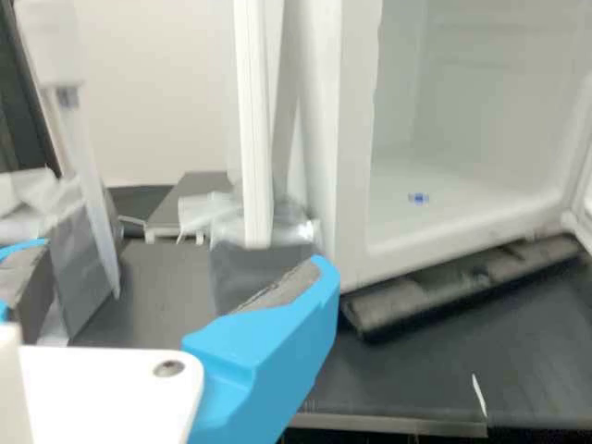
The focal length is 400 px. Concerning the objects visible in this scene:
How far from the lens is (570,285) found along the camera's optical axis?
44.7 centimetres

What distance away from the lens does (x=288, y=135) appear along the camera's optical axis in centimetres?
38.1

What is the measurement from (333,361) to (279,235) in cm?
13.0

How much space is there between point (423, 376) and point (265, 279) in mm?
159

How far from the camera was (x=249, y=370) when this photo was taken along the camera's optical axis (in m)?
0.07

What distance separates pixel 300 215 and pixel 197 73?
0.64 metres

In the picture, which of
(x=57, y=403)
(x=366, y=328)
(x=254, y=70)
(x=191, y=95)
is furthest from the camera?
(x=191, y=95)

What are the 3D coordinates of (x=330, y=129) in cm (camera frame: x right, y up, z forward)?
(2.4, 7.4, 31.9)

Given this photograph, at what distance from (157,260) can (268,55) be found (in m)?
0.29

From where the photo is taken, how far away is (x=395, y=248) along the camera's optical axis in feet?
1.27

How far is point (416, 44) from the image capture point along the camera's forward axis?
58.5cm

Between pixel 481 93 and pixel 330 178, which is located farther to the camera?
pixel 481 93

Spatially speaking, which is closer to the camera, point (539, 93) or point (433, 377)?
point (433, 377)

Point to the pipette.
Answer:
(84, 176)

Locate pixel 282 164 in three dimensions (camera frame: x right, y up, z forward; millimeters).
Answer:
(-17, 56, 392)

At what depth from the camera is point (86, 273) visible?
39.0cm

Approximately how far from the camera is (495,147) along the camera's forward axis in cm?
51.9

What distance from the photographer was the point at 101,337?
0.39m
